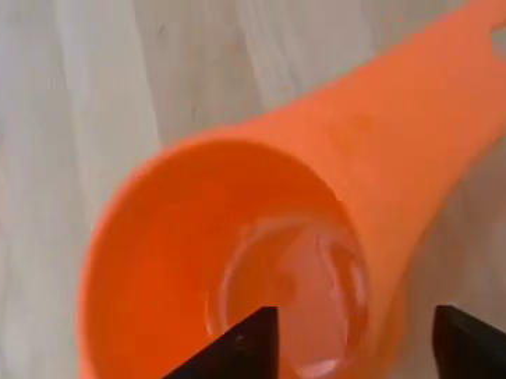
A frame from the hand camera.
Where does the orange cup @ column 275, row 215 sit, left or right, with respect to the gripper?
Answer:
I'm going with left.
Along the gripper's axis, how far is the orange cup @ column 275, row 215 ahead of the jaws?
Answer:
About 4.5 cm.
